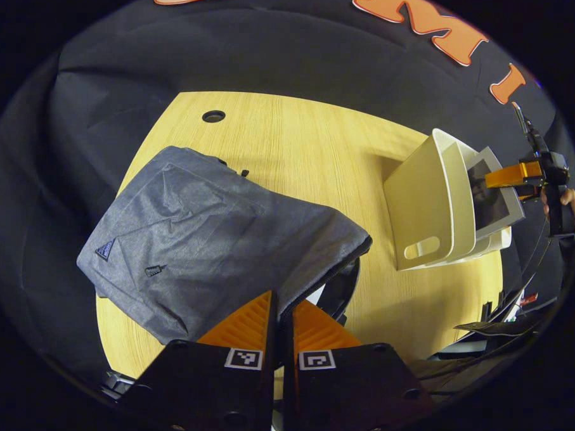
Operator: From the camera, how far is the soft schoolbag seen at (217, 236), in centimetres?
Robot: 27.2 centimeters
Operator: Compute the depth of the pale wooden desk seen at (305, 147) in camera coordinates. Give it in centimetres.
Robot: 42.3 centimeters
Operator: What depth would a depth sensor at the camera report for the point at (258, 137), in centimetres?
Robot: 40.7 centimeters
